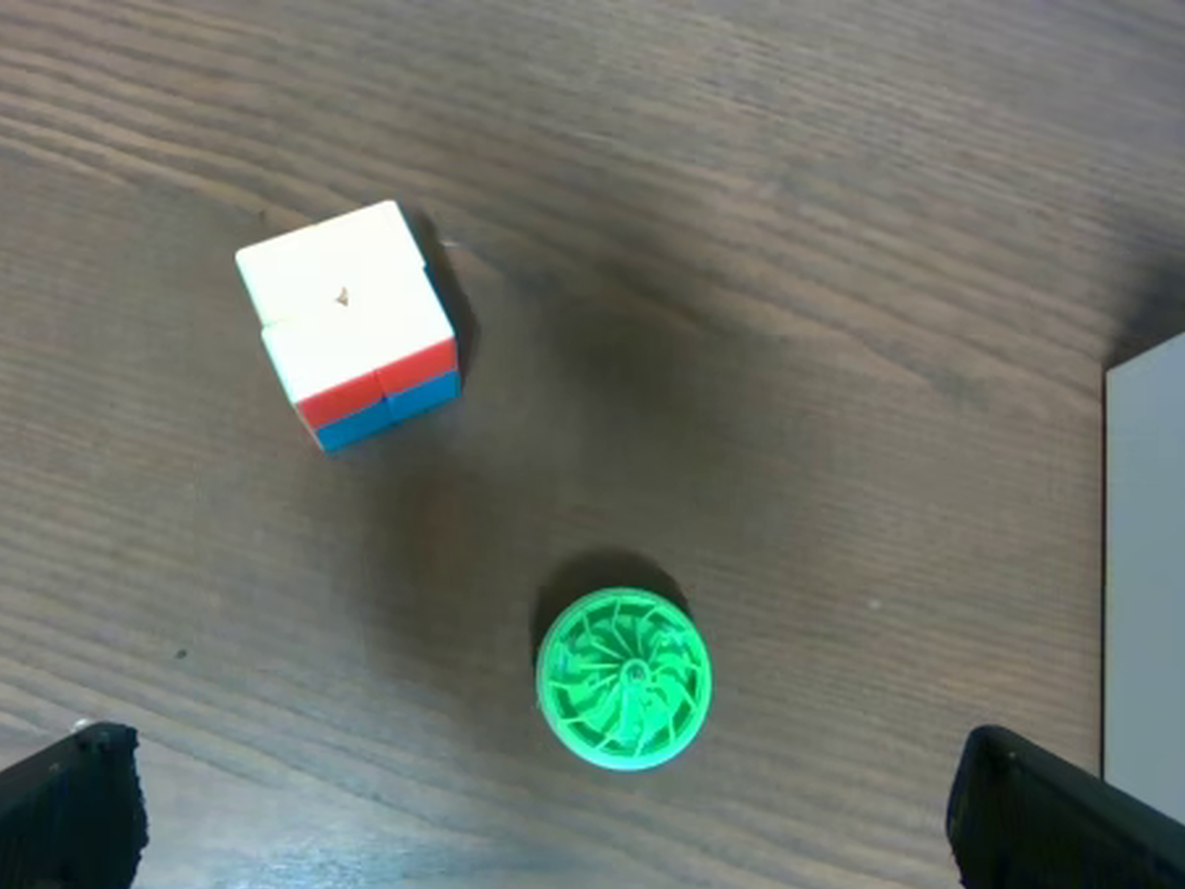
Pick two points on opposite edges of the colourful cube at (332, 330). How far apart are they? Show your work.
True span ~ 4.9 cm
Edges: (270, 357), (432, 289)
Span in the image = sqrt((432 - 270)**2 + (357 - 289)**2) = 176 px
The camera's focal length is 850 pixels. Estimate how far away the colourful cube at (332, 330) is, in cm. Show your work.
Distance = focal length * true span / span in the image = 850 * 4.9 / 176 = 23.7 cm
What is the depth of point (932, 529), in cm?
29.5
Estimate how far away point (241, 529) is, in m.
0.271
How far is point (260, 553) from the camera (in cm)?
27.0
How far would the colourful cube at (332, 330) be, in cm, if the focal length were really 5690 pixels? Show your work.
Distance = focal length * true span / span in the image = 5690 * 4.9 / 176 = 158.4 cm
